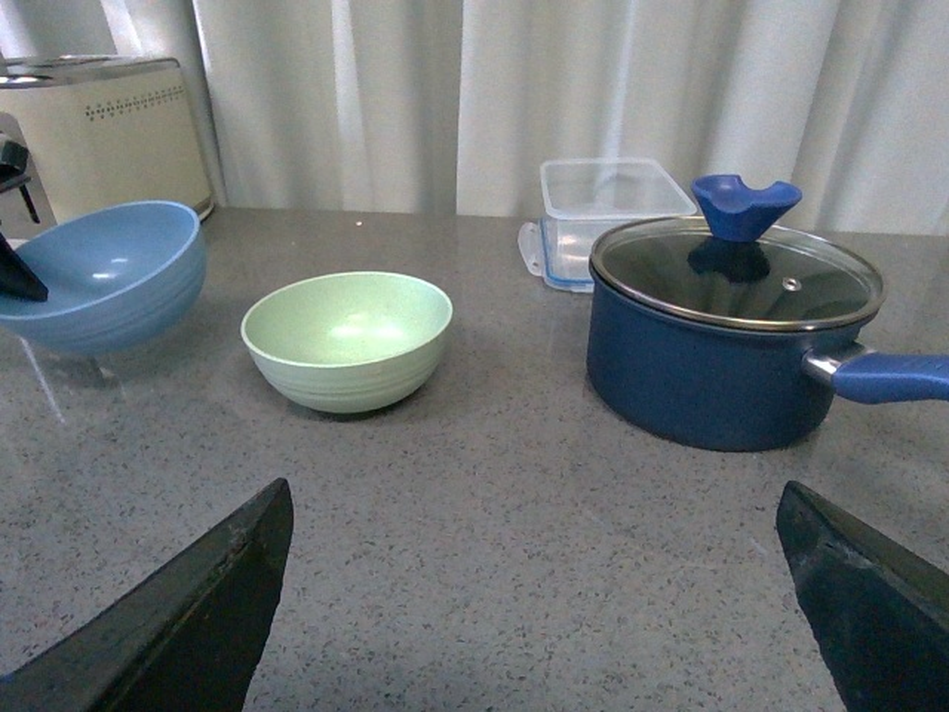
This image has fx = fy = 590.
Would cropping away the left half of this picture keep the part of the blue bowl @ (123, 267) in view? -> no
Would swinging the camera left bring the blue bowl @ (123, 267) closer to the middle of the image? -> yes
